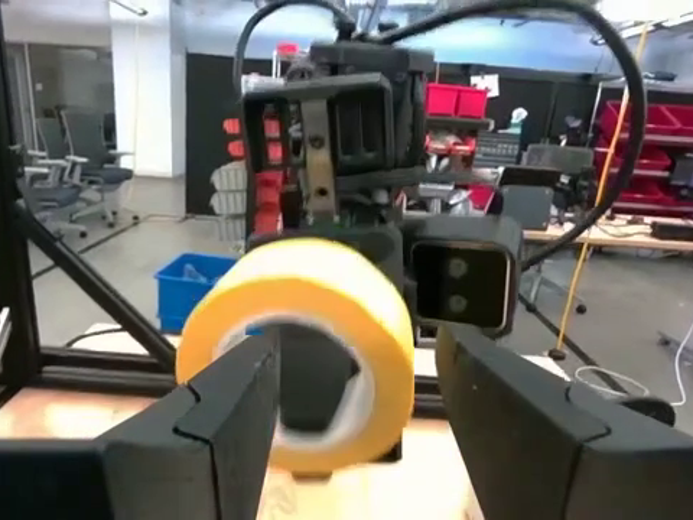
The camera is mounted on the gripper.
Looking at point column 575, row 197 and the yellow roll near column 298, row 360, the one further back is point column 575, row 197.
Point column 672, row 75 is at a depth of 440cm.
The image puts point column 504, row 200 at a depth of 209cm.
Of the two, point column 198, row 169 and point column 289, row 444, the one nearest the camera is point column 289, row 444.
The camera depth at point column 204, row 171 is 406cm.
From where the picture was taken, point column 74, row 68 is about 419cm away.
